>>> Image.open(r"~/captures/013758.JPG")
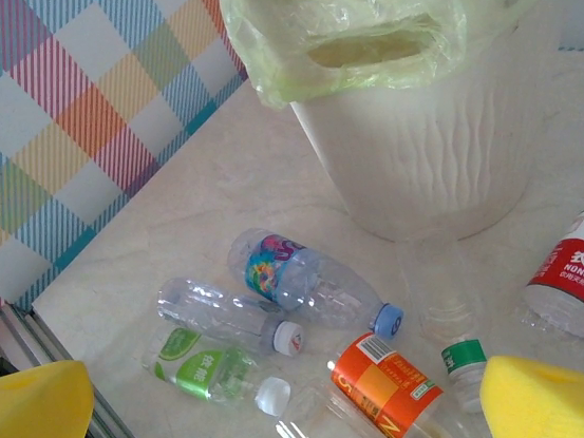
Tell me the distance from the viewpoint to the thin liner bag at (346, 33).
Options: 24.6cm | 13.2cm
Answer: 24.6cm
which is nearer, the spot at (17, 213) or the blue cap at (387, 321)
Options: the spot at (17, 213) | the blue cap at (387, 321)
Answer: the blue cap at (387, 321)
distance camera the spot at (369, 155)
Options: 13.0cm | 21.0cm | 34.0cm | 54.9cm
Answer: 34.0cm
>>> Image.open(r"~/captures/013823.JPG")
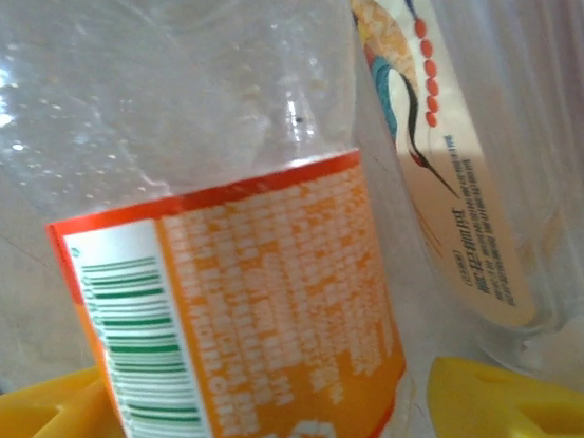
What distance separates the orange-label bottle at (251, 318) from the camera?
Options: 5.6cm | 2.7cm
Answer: 5.6cm
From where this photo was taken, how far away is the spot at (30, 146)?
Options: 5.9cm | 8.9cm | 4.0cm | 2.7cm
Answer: 8.9cm
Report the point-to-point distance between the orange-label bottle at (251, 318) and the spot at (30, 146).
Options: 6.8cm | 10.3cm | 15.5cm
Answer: 6.8cm
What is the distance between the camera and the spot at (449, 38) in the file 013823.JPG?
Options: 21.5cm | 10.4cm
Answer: 10.4cm
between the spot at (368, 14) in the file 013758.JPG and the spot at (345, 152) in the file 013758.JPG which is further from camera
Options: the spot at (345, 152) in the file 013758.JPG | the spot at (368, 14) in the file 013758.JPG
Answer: the spot at (345, 152) in the file 013758.JPG
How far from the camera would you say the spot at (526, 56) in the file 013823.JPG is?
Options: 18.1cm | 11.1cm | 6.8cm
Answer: 11.1cm
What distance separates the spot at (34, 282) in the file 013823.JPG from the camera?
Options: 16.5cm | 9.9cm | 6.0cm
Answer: 9.9cm
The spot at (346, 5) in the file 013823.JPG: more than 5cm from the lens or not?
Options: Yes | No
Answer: Yes
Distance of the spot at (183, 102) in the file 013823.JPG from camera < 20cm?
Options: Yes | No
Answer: Yes
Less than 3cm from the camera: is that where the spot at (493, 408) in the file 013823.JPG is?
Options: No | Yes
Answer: No
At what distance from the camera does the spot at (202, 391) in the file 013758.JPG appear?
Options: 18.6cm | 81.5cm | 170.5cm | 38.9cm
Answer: 38.9cm
